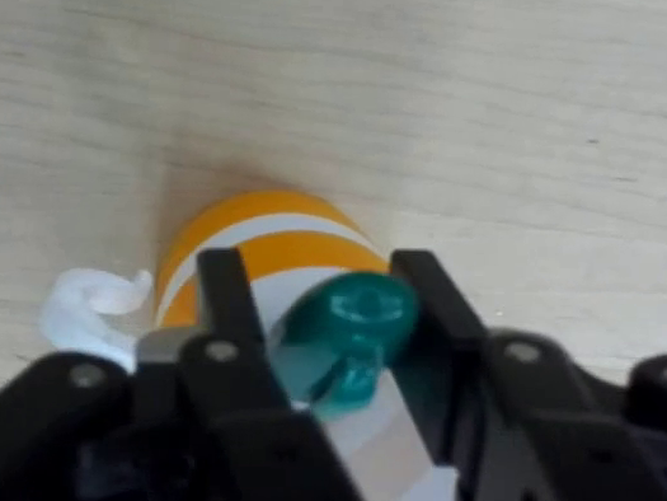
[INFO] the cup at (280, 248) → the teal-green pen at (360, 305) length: 6.4 cm.
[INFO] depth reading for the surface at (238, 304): 14.5 cm.
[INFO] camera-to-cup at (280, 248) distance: 22.2 cm.
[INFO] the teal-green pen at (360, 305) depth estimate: 16.1 cm.
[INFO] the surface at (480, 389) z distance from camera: 13.5 cm.
